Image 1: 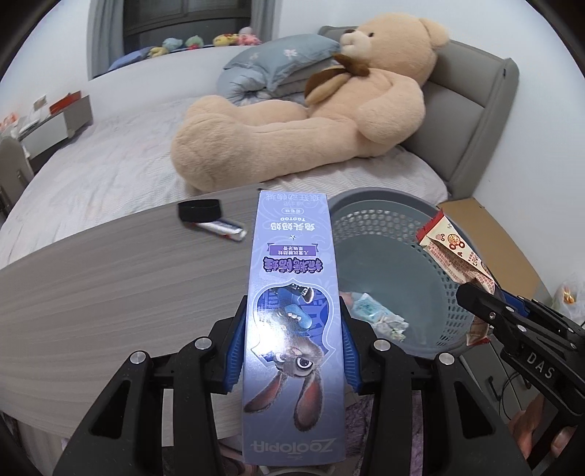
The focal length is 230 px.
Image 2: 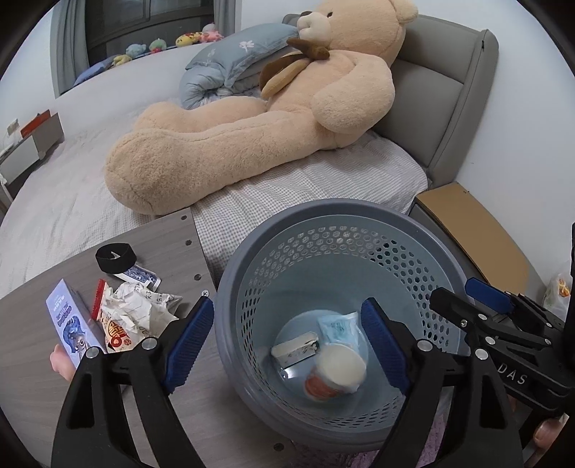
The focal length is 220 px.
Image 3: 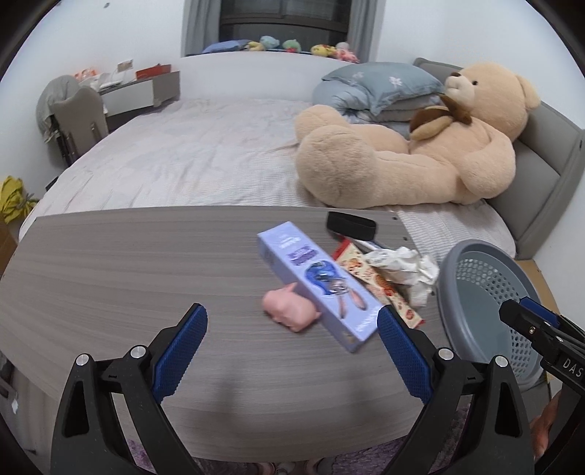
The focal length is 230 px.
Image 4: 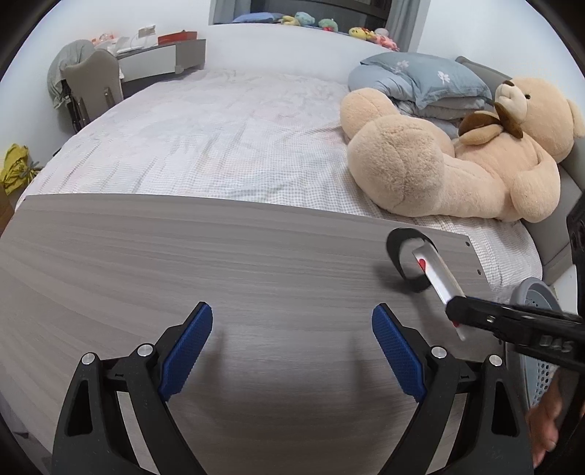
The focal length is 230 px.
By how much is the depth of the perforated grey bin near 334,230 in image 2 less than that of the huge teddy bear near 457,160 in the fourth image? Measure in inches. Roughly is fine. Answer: 4in
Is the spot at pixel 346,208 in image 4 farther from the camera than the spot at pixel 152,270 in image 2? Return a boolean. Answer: true
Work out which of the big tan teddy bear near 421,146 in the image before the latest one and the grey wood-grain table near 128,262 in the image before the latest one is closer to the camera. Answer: the grey wood-grain table
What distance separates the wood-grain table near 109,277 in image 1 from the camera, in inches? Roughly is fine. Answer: 8in
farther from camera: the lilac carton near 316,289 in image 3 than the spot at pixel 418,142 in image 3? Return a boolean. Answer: false
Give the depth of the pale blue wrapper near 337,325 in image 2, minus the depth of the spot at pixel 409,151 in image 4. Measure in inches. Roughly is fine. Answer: 5in
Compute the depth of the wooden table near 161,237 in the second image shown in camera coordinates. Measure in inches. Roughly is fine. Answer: 10in
